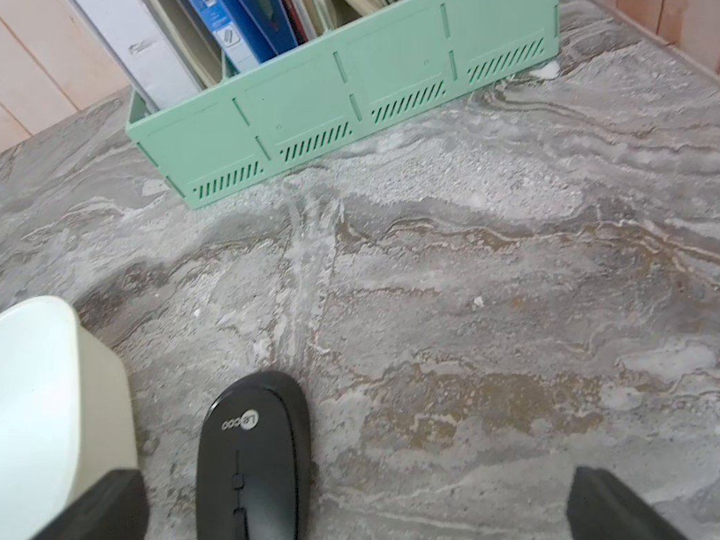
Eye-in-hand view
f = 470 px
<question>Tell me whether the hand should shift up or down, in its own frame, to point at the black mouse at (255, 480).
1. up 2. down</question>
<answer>2</answer>
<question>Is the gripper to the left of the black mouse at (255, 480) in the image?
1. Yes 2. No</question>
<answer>2</answer>
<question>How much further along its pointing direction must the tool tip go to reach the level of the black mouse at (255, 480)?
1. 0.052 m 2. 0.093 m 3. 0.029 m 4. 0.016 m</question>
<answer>2</answer>
